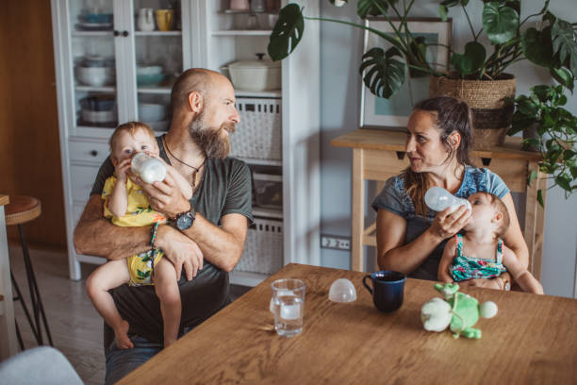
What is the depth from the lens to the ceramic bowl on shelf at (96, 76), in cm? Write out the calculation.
Edges: (75, 76), (112, 76)
Real size parallel to the image plane ≈ 20.6 cm
Size in the image = 112 - 75 = 37 px
Focal length ≈ 620 px
Depth = focal length × real size / size in the image = 620 × 20.6 / 37 = 345.2 cm
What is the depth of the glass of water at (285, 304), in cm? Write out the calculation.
Edges: (288, 278), (284, 336)
Real size parallel to the image plane ≈ 12.5 cm
Size in the image = √((288 - 284)² + (336 - 278)²) = 58 px
Depth = focal length × real size / size in the image = 620 × 12.5 / 58 = 133.6 cm
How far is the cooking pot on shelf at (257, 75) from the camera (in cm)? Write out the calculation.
Edges: (227, 71), (280, 71)
Real size parallel to the image plane ≈ 27.0 cm
Size in the image = 280 - 227 = 53 px
Depth = focal length × real size / size in the image = 620 × 27.0 / 53 = 315.8 cm
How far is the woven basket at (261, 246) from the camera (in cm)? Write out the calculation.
Edges: (258, 218), (258, 274)
Real size parallel to the image plane ≈ 30.1 cm
Size in the image = 274 - 218 = 56 px
Depth = focal length × real size / size in the image = 620 × 30.1 / 56 = 333.2 cm
